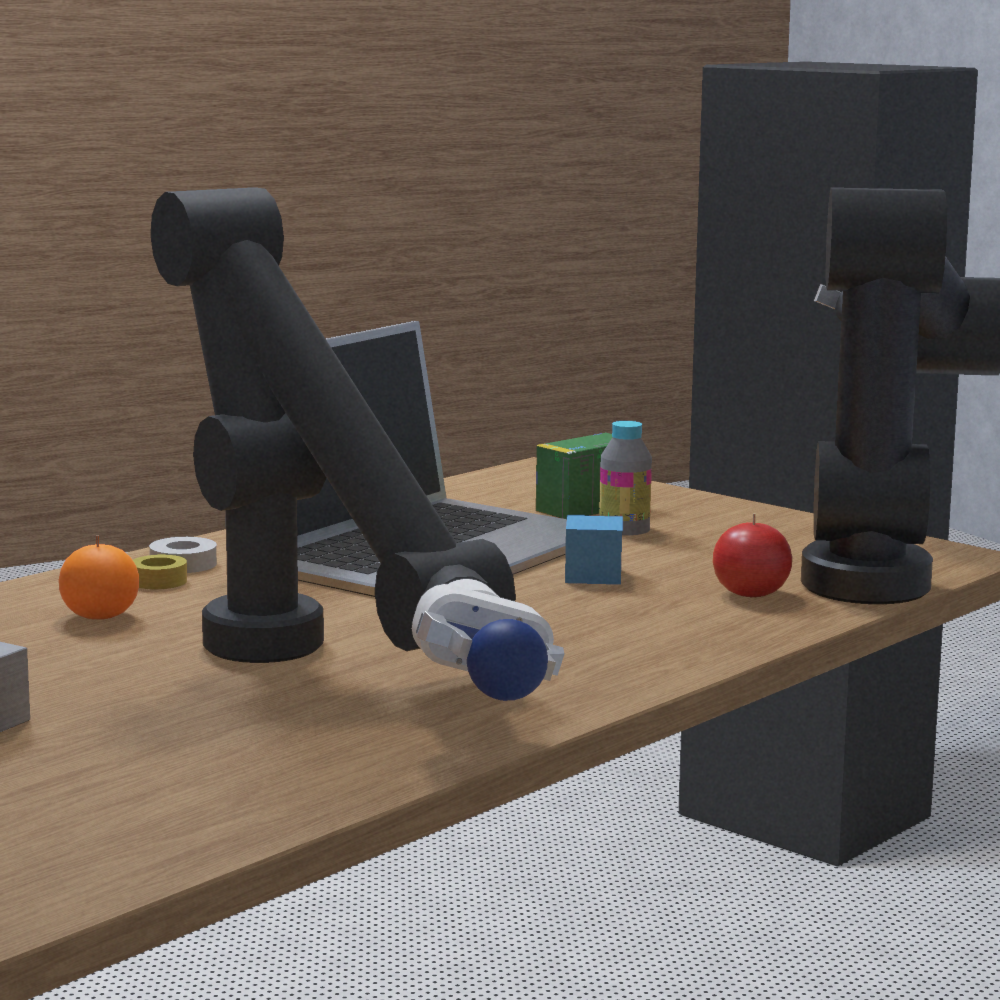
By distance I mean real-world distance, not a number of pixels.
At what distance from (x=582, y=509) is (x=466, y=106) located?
10.835 feet

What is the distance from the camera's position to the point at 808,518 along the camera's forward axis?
2206 millimetres

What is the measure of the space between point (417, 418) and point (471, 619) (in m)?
0.712

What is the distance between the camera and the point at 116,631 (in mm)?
1793

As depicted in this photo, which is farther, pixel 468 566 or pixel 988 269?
pixel 988 269

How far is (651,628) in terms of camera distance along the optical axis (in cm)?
181.8

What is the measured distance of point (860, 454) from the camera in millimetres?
1889

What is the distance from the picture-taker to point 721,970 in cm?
296.5

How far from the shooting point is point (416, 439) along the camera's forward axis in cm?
219.0

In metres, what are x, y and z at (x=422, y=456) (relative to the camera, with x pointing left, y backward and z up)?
(0.081, -2.197, 0.046)

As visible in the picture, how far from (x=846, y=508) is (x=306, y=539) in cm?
52.5

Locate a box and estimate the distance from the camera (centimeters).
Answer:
(570, 476), 217.6 centimeters

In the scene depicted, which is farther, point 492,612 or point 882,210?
point 882,210

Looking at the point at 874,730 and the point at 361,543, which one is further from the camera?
the point at 874,730

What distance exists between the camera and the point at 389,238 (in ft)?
17.405

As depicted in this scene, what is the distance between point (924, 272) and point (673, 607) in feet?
1.209

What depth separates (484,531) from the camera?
208.6 cm

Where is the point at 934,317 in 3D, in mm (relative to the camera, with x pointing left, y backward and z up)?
(-395, -1907, 166)

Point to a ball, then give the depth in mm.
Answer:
(507, 659), 1429 mm
